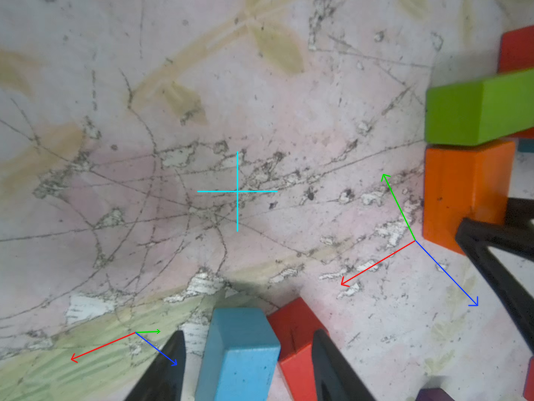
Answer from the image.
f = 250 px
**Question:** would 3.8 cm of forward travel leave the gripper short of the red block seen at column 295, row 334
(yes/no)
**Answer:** no

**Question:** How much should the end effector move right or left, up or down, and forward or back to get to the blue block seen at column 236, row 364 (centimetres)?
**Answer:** left by 0.6 cm, down by 2.4 cm, forward by 0.9 cm

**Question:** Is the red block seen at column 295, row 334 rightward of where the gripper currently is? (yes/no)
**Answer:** yes

